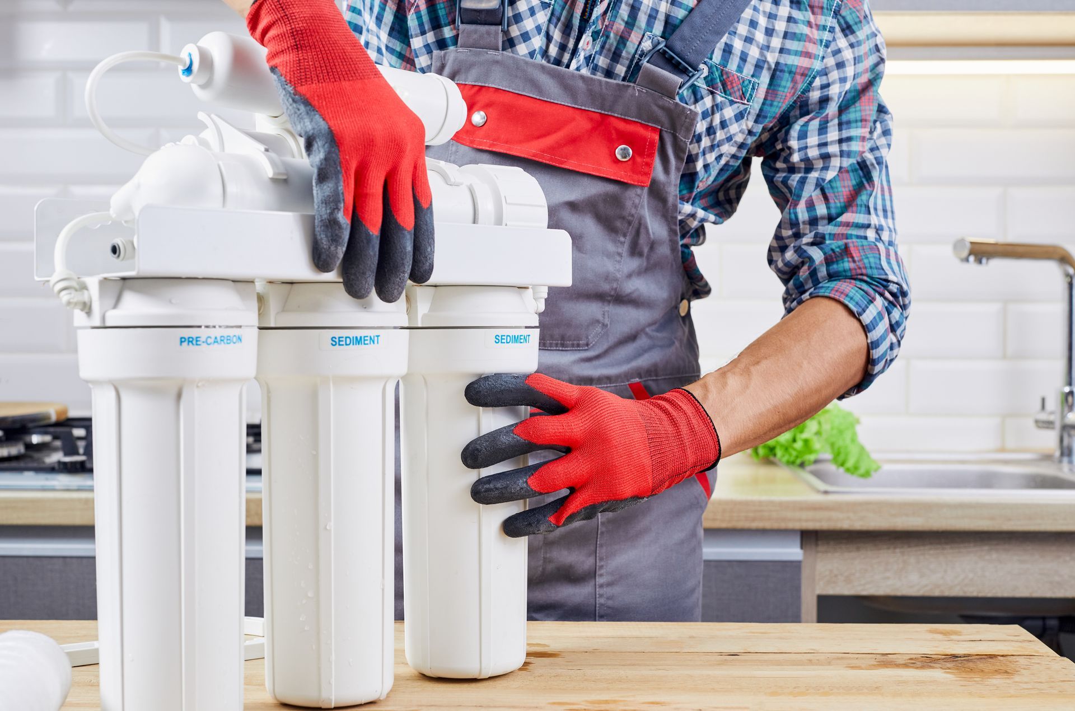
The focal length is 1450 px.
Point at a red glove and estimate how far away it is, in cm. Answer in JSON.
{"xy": [591, 449], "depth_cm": 110.6}
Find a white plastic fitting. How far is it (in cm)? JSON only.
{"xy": [257, 86], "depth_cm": 101.0}
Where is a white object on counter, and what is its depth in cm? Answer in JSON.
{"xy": [440, 483], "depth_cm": 104.4}
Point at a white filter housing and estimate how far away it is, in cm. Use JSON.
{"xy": [329, 491], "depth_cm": 97.6}
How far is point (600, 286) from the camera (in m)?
1.377
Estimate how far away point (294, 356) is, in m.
0.967
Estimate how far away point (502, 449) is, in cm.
104.2
